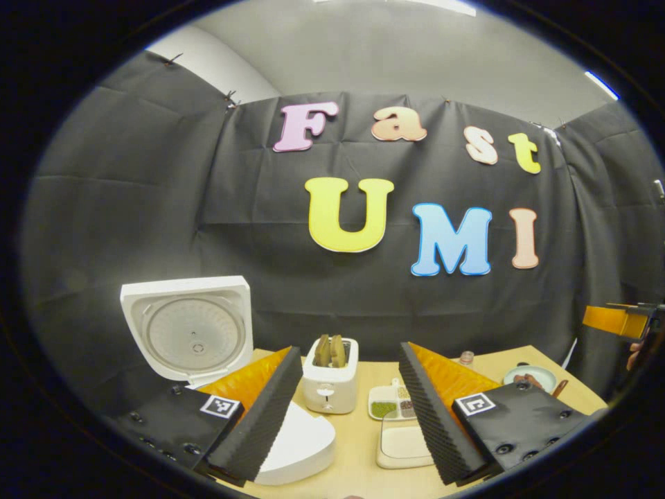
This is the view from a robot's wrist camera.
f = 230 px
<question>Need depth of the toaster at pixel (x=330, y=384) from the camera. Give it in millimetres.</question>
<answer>441 millimetres</answer>
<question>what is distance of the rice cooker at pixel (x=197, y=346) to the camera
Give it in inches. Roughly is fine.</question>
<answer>14 inches</answer>
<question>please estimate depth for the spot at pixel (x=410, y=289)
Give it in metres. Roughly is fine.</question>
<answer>0.85 metres</answer>
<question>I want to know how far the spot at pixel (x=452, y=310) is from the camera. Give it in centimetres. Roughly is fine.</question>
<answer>82 centimetres</answer>
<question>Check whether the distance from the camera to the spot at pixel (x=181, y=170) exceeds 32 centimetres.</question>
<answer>Yes</answer>
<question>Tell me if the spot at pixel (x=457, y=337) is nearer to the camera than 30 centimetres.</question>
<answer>No</answer>
